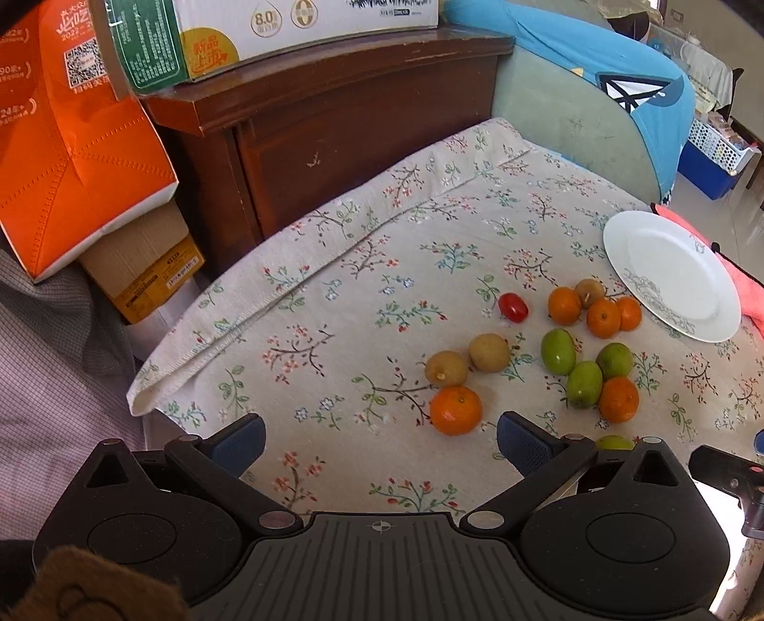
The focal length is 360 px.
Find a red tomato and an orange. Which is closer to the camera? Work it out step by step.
Red tomato: pixel (513, 307), depth ≈ 27.7 cm
Orange: pixel (454, 408), depth ≈ 21.7 cm
Depths: 21.7 < 27.7
Closer to the camera: orange
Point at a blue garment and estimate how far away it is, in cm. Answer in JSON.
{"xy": [619, 65], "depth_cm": 31.6}
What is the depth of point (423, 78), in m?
0.332
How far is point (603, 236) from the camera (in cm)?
34.1
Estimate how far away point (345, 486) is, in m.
0.213
